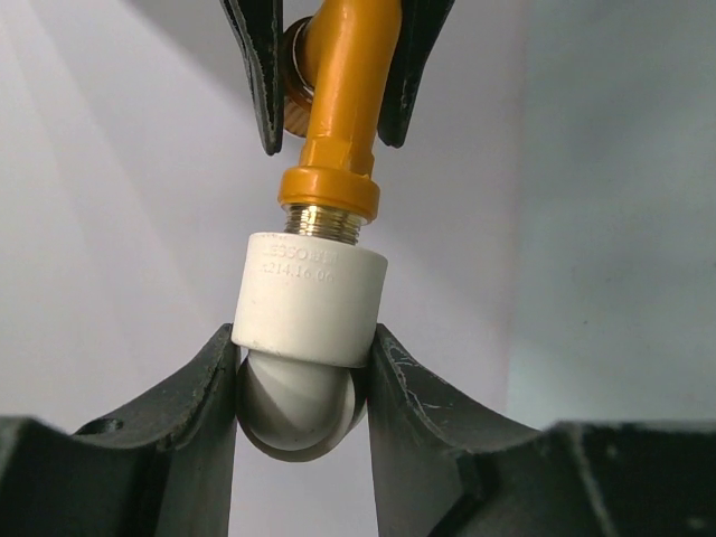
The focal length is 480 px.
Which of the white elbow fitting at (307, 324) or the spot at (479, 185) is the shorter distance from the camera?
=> The white elbow fitting at (307, 324), it seems.
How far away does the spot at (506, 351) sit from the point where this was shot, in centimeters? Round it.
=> About 80 cm from the camera.
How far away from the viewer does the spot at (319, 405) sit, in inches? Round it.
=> The spot at (319, 405) sits about 5 in away.
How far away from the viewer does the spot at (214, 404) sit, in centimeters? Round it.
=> About 9 cm.
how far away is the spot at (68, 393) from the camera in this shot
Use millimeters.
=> Around 742 mm.
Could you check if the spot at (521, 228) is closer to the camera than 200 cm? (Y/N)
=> Y.
